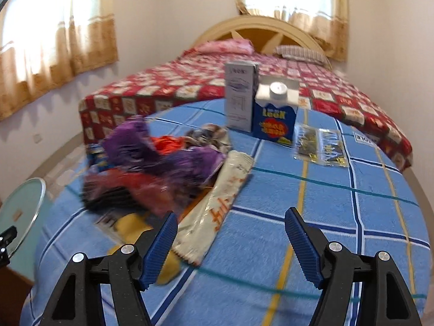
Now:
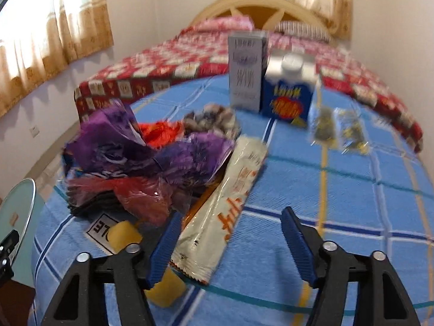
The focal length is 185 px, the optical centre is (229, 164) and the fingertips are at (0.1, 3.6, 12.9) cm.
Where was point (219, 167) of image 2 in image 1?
[212, 174]
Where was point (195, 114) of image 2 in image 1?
[194, 132]
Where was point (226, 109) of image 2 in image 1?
[221, 128]
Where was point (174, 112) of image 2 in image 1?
[176, 129]
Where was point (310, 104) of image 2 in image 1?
[294, 123]
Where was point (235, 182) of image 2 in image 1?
[225, 186]
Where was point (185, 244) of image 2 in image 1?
[182, 233]
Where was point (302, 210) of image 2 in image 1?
[281, 211]
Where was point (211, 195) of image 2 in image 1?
[204, 197]
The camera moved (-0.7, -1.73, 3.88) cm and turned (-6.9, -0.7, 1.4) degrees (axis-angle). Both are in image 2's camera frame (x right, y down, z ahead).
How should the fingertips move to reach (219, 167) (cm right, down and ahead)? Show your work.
In image 1: (212, 174)
Lens distortion: small
With the camera's turn undone = (212, 174) rotated by (6.9, 0.7, -1.4) degrees = (214, 152)
Disparity in y = 152 - 167 = -15 px
Pixels from centre = 152 - 164 = -12 px
Depth = (focal length × move down - pixels from centre × move ahead) / disparity = (185 × (-1.73) - (-12) × 3.88) / (-15) = (-320.05 - (-46.56)) / (-15) = -273.49 / (-15) = 18.2 cm
Right of the camera = (x - centre x) × depth / focal length = (219 - 229) × 18.2 / 185 = -1.0 cm
Down from the camera = (y - centre y) × depth / focal length = (167 - 164) × 18.2 / 185 = 0.3 cm
From the fingertips = (right, down, depth) - fingertips = (-1.0, 0.3, 18.2) - (0.1, 3.6, 12.9) = (-1.1, -3.3, 5.3) cm
Between the fingers? no
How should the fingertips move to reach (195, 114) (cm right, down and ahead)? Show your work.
In image 1: (194, 132)
Lens distortion: small
With the camera's turn undone = (194, 132) rotated by (6.9, 0.7, -1.4) degrees = (194, 109)
Disparity in y = 109 - 114 = -5 px, too small to triangulate
Depth by eye ≈ 23.0 cm
Right of the camera ≈ -4.3 cm
Down from the camera ≈ -6.4 cm
From the fingertips = (right, down, depth) - fingertips = (-4.3, -6.4, 23.0) - (0.1, 3.6, 12.9) = (-4.4, -10.0, 10.1) cm
Between the fingers? no
